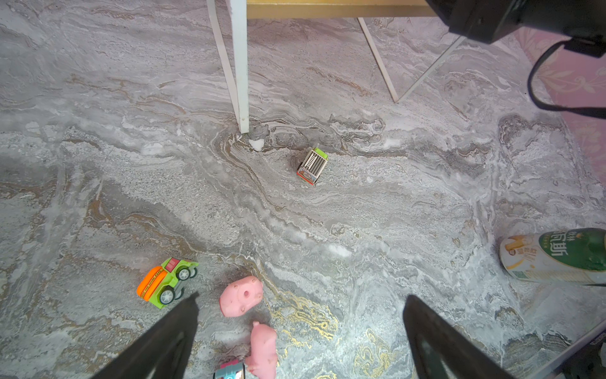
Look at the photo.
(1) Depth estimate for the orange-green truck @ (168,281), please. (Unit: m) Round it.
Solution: 0.21 metres
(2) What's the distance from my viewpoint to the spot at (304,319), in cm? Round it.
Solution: 25 centimetres
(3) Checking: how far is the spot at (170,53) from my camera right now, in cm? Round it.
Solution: 31 centimetres
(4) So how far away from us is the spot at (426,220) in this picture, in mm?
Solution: 335 millimetres
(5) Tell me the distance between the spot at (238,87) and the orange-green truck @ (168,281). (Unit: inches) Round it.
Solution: 8 inches
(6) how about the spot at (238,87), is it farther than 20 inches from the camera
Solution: no
